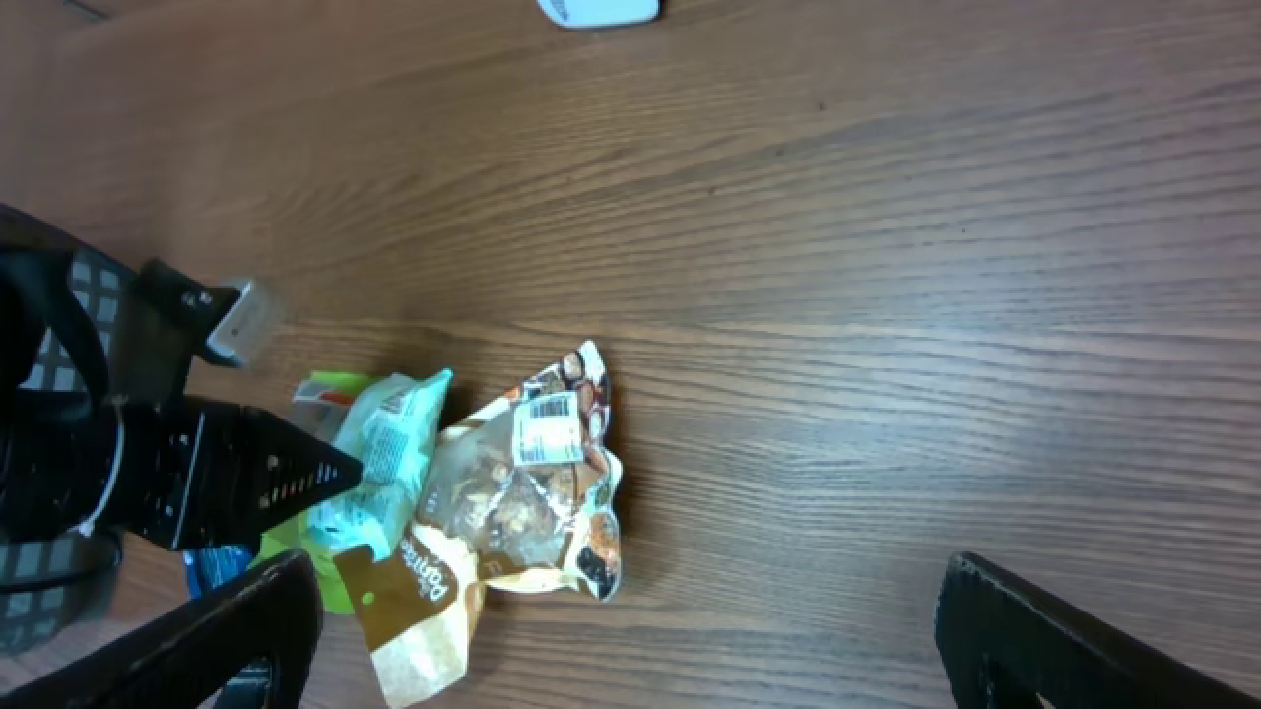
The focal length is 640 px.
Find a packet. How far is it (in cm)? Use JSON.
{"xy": [515, 532], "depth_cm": 37.9}
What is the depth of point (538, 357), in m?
0.431
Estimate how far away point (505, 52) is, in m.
0.489
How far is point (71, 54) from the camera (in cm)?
79.9
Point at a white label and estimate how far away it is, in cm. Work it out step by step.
Pixel: (544, 416)
Opposite edges: (543, 396), (549, 463)
Span in pixels = √((549 − 543)² + (463 − 396)²) = 67 px
Physical span ≈ 4.2 cm
Depth = focal length × physical span / span in pixels = 640 × 4.2 / 67 = 40.1 cm
